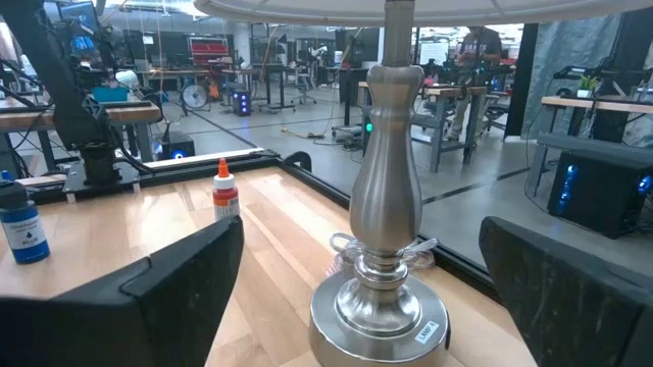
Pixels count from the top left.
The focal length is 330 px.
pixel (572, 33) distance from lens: 129.1 inches
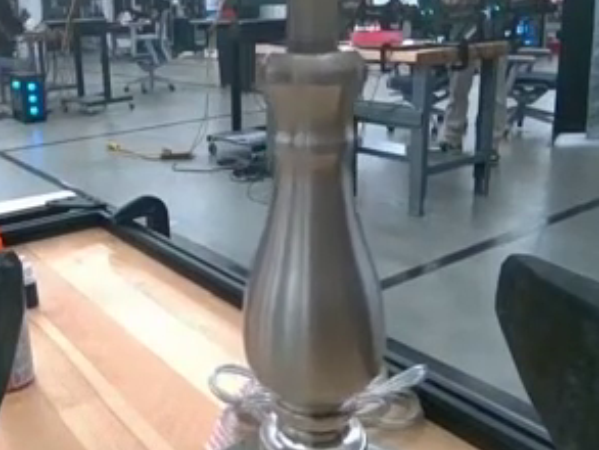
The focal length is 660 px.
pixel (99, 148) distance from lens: 169.5 inches
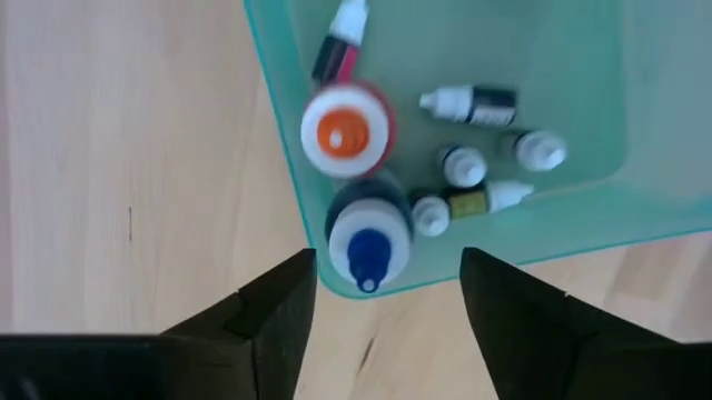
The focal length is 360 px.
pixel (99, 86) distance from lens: 8.0 inches
